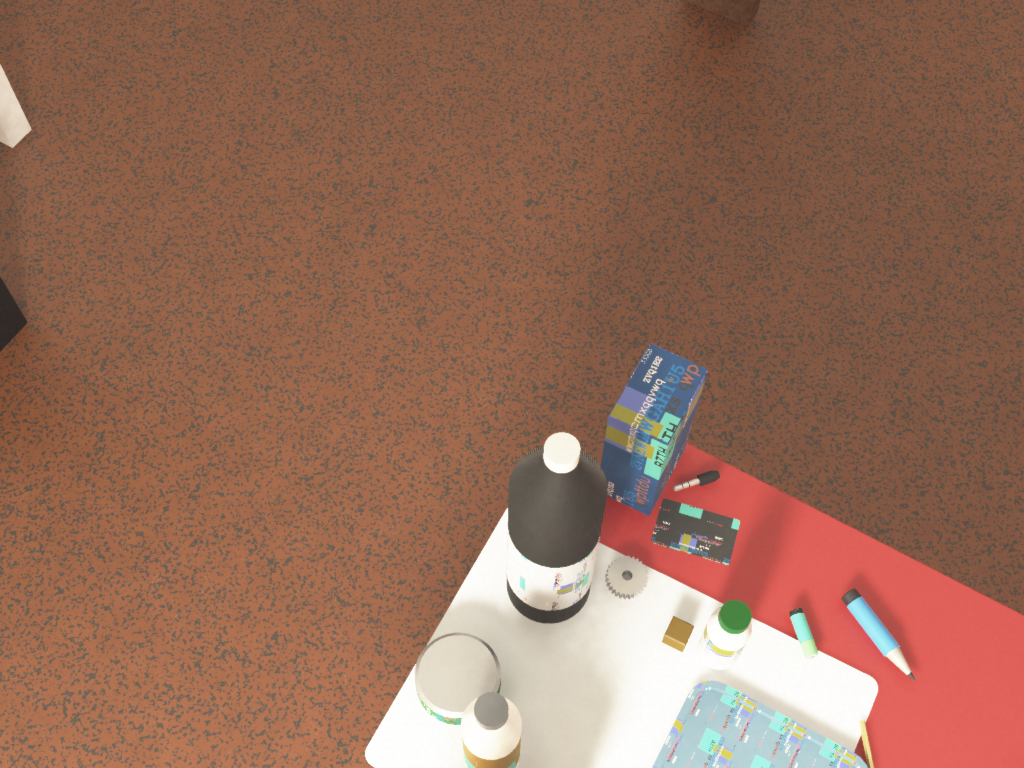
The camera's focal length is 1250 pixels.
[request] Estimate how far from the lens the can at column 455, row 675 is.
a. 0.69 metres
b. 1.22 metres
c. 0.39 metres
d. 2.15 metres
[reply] b. 1.22 metres
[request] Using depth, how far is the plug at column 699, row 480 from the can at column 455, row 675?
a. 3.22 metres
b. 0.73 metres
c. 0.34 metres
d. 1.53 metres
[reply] c. 0.34 metres
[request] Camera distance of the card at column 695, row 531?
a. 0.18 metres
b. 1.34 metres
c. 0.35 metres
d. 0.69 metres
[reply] b. 1.34 metres
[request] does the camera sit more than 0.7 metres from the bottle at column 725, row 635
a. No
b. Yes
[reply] b. Yes
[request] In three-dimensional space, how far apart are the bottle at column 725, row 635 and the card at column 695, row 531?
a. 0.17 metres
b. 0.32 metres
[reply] a. 0.17 metres
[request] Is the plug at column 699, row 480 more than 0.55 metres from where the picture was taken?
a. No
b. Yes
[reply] b. Yes
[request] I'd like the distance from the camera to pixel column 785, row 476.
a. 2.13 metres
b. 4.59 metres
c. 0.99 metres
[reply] a. 2.13 metres
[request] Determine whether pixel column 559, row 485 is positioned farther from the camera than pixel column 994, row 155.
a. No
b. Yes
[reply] a. No
